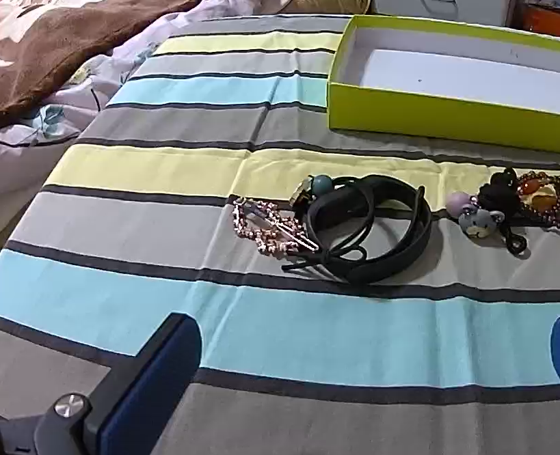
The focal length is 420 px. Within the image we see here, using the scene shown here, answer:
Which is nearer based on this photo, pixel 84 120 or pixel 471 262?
pixel 471 262

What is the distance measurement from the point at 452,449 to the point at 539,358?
0.06 meters

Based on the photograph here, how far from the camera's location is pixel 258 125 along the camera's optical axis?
29.1cm

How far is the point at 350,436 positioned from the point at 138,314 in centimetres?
11.2

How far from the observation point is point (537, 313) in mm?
168

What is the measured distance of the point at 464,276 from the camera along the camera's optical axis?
18.9 cm

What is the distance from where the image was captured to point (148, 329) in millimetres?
188

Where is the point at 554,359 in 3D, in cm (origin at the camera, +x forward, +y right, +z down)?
(9.5, 7.4, 3.9)

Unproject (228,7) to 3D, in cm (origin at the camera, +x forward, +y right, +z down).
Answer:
(67.0, -10.8, -38.0)

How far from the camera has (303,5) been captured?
889 millimetres

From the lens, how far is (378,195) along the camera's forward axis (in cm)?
22.1

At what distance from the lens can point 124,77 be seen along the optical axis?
1.816ft

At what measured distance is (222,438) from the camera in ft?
0.49

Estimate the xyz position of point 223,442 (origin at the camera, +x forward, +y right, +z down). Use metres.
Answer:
(0.149, -0.026, 0.083)

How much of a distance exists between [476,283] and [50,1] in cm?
125.5

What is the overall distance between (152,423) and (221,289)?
0.12 meters

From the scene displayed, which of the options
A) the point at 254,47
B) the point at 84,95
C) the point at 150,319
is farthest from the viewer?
the point at 84,95

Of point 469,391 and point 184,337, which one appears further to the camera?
point 469,391

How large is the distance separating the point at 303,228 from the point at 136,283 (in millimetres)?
92

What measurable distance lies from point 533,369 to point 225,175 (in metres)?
0.20

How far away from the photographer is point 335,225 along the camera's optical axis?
22.1cm

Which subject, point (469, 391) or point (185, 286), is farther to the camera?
point (185, 286)

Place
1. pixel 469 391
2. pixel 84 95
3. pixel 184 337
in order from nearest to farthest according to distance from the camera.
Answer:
pixel 184 337 < pixel 469 391 < pixel 84 95
